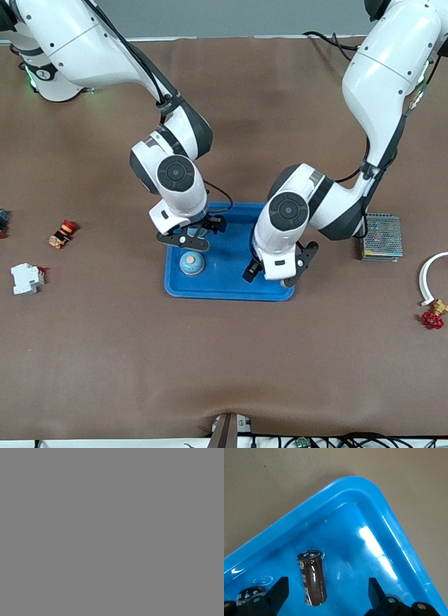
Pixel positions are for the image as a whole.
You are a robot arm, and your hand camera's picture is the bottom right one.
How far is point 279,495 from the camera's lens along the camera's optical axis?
0.162 metres

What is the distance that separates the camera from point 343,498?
152 mm

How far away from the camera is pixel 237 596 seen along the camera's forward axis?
6.42 inches

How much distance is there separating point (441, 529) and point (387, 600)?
0.438ft

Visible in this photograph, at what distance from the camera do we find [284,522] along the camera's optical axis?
0.138 metres

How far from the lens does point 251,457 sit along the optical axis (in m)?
0.153

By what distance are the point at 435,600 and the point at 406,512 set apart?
0.113m

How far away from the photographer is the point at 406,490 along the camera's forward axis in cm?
16.4

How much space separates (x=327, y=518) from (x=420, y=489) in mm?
119

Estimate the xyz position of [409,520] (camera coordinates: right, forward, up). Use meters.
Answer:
(0.093, 0.173, 0.016)

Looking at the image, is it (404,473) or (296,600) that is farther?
(296,600)

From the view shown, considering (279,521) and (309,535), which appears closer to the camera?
(279,521)

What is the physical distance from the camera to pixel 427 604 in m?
0.096

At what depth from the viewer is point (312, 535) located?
172 millimetres

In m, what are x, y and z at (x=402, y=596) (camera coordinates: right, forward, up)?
(0.094, 0.195, -0.091)

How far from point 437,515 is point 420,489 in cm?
4.1

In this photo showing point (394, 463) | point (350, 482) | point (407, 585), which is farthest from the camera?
point (407, 585)
